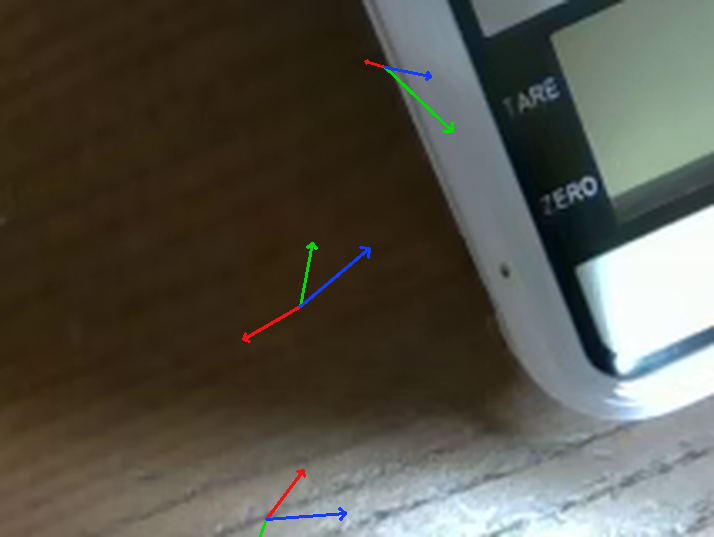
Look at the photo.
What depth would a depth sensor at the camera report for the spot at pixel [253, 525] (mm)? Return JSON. {"estimate_mm": 133}
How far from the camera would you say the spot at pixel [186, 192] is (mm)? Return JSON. {"estimate_mm": 125}
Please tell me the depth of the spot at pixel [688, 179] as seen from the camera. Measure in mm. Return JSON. {"estimate_mm": 111}
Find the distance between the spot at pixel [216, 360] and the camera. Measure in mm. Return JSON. {"estimate_mm": 129}
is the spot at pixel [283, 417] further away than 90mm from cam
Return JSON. {"estimate": true}
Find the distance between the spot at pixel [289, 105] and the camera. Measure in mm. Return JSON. {"estimate_mm": 125}
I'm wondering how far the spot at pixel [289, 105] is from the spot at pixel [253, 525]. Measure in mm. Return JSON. {"estimate_mm": 51}
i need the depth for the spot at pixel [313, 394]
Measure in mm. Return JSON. {"estimate_mm": 131}
